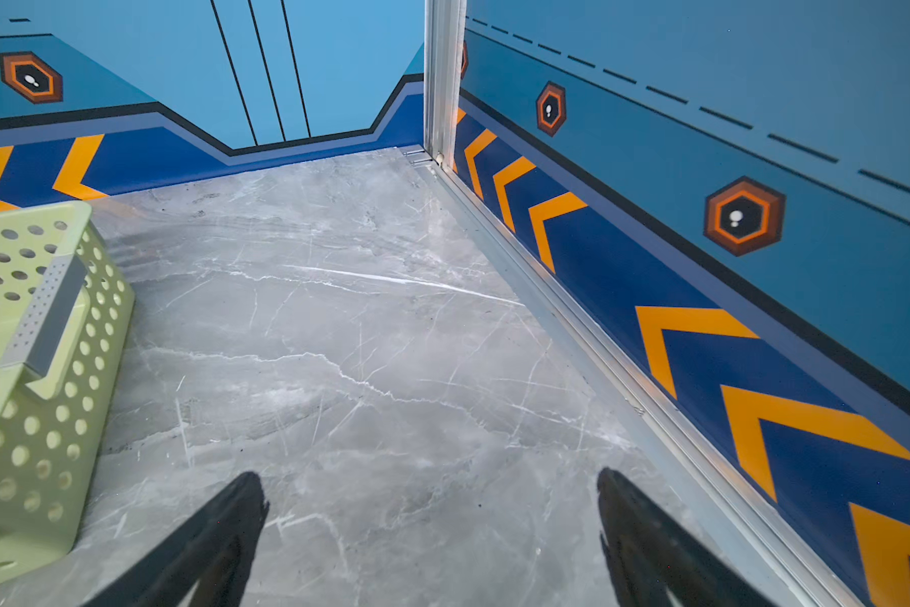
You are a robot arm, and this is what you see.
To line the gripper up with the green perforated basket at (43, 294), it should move 0.214 m to the left and 0.005 m up.
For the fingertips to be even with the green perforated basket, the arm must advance 0.103 m.
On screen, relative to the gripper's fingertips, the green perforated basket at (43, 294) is higher.
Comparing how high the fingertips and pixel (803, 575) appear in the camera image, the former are higher.
